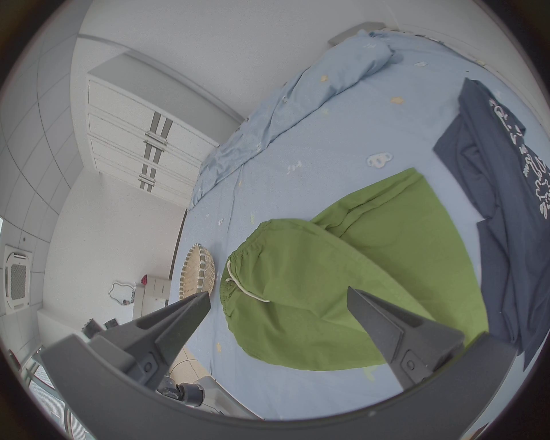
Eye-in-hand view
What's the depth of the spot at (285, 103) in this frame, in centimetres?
The depth is 50.1 cm.

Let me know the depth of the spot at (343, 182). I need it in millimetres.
About 284 mm from the camera.

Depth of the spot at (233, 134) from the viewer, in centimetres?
99.4 cm.

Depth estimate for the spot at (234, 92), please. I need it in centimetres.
Around 117.2 cm.

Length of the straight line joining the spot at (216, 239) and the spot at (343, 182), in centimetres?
About 52.4 cm, straight-line.

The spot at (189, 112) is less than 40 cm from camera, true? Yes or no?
no

